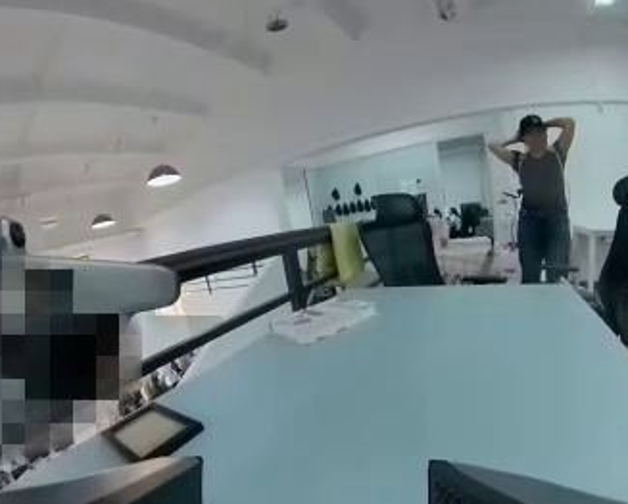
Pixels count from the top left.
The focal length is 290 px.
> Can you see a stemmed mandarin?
no
> Locate a standing person and estimate the distance from the camera (m).
534,197, 1.71 meters
> Along the viewing direction, how far away is the surface at 484,177 in m? Digits only.
4.73
